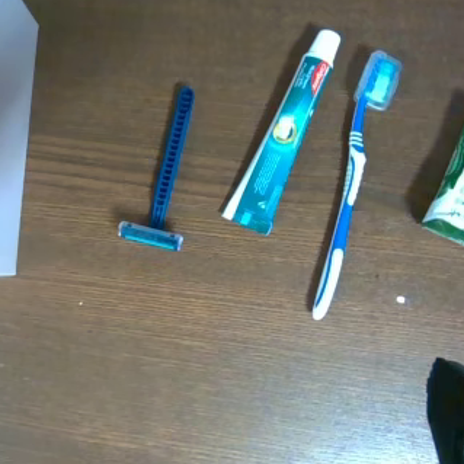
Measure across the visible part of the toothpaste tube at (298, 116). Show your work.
Actual size ≈ 14.6 cm
Edges: (244, 225), (339, 37)
Size in the image = √((339 − 244)² + (225 − 37)²) = 211 px
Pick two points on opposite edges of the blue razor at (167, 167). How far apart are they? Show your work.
Actual size ≈ 11.5 cm
Edges: (148, 243), (187, 88)
Size in the image = √((187 − 148)² + (243 − 88)²) = 160 px
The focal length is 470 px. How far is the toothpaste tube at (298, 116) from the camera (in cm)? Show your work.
Depth = focal length × actual size / size in the image = 470 × 14.6 / 211 = 32.5 cm
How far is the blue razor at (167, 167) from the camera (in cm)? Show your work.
Depth = focal length × actual size / size in the image = 470 × 11.5 / 160 = 33.8 cm
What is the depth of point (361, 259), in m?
0.33
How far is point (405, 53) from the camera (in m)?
0.34
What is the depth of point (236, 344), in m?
0.33
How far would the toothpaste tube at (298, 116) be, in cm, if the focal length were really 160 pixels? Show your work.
Depth = focal length × actual size / size in the image = 160 × 14.6 / 211 = 11.1 cm
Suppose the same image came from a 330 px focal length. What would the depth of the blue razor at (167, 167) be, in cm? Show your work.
Depth = focal length × actual size / size in the image = 330 × 11.5 / 160 = 23.7 cm
